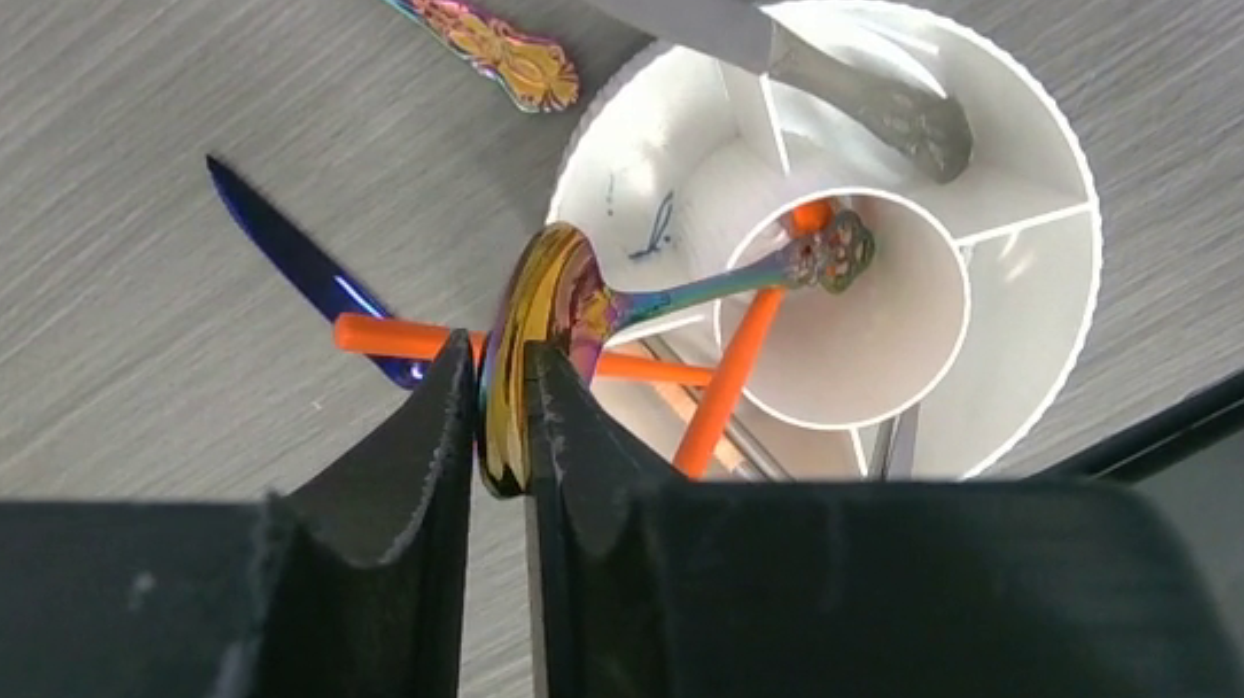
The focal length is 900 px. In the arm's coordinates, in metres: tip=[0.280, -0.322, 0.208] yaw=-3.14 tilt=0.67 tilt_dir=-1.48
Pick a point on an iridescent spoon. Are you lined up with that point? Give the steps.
Iridescent spoon: at (558, 320)
Where the gripper would land if it went straight down: (543, 184)
Offset right in the image ≈ 0.008 m
Offset up in the image ≈ 0.005 m, after correcting for the viewing angle (in raw pixels, the point is below the landing spot)
Image right, in the arm's axes = (cos(yaw), sin(yaw)) = (cos(-3.14), sin(-3.14)) = (-1.000, -0.002)
Image up, in the arm's axes = (-sin(yaw), cos(yaw)) = (0.002, -1.000)
Move = offset right × image right + offset up × image up = 0.008 × (-1.000, -0.002) + 0.005 × (0.002, -1.000) = (-0.008, -0.005) m
New position = tip + move = (0.280, -0.322) + (-0.008, -0.005) = (0.272, -0.327) m
Length of the move = √((-0.008)² + (-0.005)²) = 0.009 m
Lined up (within 0.02 m)? 0.009 < 0.02, so yes
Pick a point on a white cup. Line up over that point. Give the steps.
White cup: at (1006, 136)
Where the gripper would land if it went straight down: (543, 184)
Offset right in the image ≈ 0.131 m
Offset up in the image ≈ 0.027 m
Image right, in the arm's axes = (cos(yaw), sin(yaw)) = (cos(-3.14), sin(-3.14)) = (-1.000, -0.002)
Image up, in the arm's axes = (-sin(yaw), cos(yaw)) = (0.002, -1.000)
Move = offset right × image right + offset up × image up = 0.131 × (-1.000, -0.002) + 0.027 × (0.002, -1.000) = (-0.131, -0.027) m
New position = tip + move = (0.280, -0.322) + (-0.131, -0.027) = (0.149, -0.349) m
Length of the move = √((-0.131)² + (-0.027)²) = 0.134 m
Lined up before moving (within 0.02 m)? 0.134 ≥ 0.02, so no
